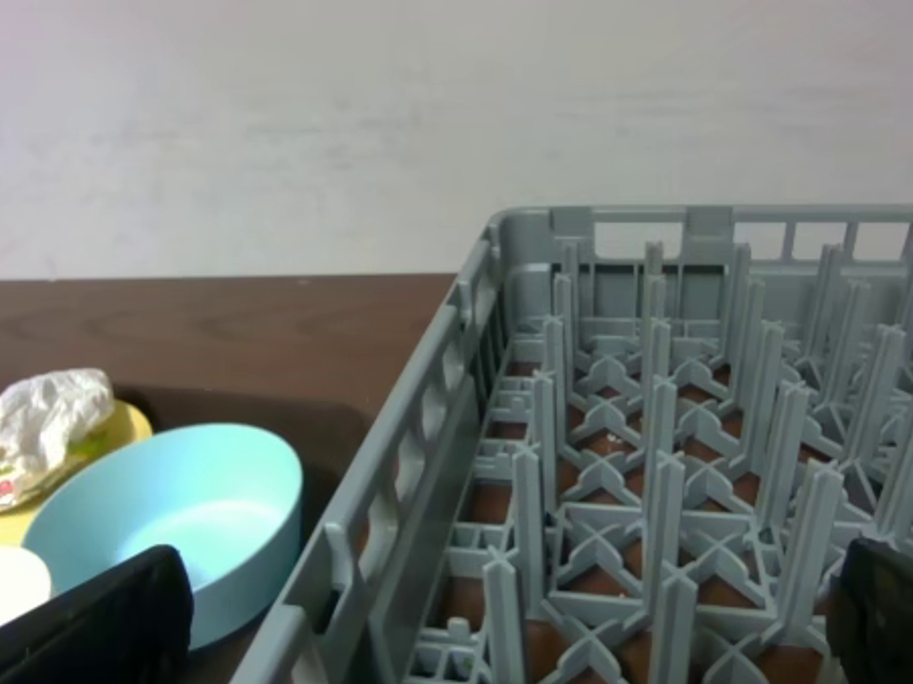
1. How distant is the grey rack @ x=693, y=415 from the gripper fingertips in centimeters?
30.4 cm.
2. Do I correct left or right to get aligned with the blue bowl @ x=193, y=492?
Left.
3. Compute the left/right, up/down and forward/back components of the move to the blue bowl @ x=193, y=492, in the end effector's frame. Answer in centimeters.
Left by 16.2 cm, down by 13.4 cm, forward by 21.1 cm.
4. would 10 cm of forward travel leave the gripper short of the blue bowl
Yes.
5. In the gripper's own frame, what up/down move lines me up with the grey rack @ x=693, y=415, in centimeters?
Down by 11.4 cm.
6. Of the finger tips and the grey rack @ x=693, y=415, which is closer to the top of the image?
The grey rack @ x=693, y=415.
